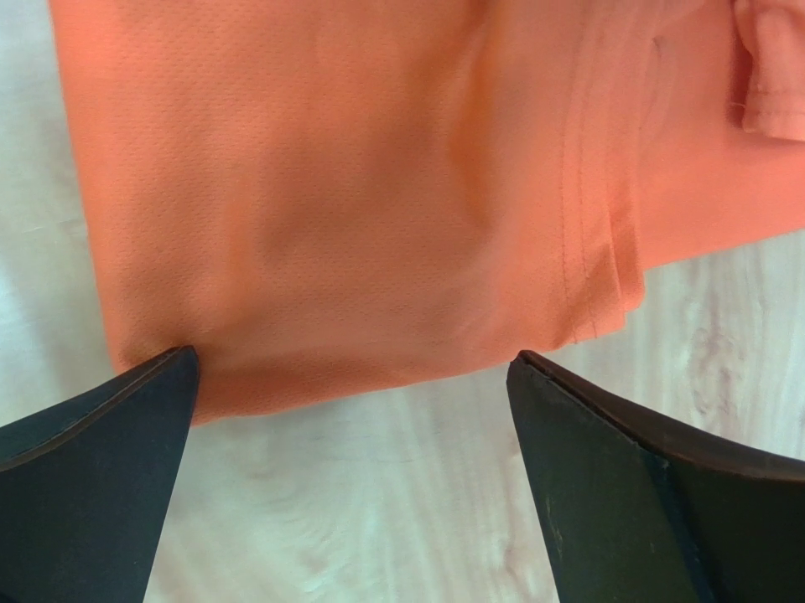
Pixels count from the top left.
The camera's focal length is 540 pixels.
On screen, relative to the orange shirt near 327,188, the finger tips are lower.
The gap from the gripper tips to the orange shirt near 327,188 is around 48 millimeters.
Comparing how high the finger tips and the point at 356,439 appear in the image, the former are higher.
